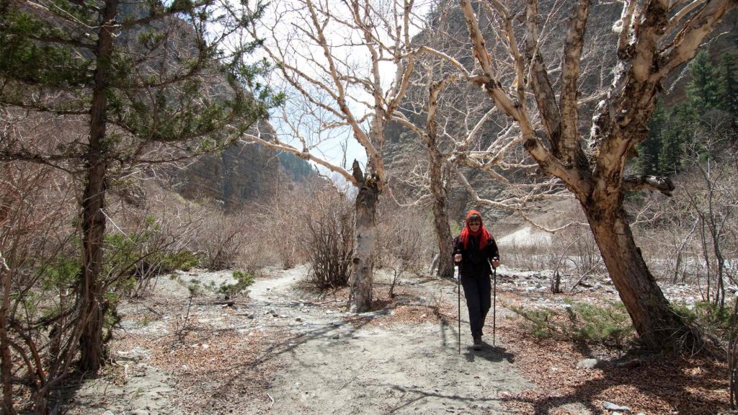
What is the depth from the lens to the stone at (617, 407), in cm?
293.4
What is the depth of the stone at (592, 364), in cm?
377.7
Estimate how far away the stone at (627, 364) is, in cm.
363.9
